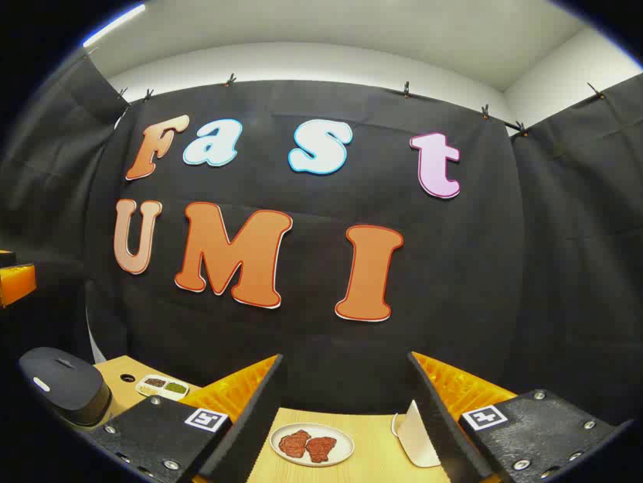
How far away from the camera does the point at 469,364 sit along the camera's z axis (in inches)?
24.06

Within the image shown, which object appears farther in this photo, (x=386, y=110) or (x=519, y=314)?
(x=386, y=110)

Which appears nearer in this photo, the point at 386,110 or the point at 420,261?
the point at 420,261

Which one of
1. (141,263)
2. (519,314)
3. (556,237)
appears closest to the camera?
(556,237)

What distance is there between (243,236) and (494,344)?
901mm

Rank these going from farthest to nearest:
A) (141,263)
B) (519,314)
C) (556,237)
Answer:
(141,263)
(519,314)
(556,237)

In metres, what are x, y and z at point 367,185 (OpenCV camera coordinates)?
(0.135, -0.190, 0.714)

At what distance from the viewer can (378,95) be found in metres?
0.774

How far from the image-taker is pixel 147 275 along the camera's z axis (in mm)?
717

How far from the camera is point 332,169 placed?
724mm

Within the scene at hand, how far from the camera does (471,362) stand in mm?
612

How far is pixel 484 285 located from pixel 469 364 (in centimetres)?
30.6

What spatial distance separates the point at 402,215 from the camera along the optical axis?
0.698 meters

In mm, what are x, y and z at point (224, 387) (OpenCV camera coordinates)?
(-50, 80, 96)

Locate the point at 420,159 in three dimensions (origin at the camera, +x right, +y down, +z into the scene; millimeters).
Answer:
(322, -312, 733)

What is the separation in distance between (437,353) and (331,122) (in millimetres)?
911

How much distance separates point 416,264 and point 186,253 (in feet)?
2.306

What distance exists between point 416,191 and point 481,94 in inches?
50.23

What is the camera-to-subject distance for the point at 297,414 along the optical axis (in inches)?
22.36

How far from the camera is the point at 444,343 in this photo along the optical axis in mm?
633

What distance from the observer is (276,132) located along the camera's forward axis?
0.748 meters

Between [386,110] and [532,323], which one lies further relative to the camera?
[386,110]

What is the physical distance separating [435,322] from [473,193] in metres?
0.502
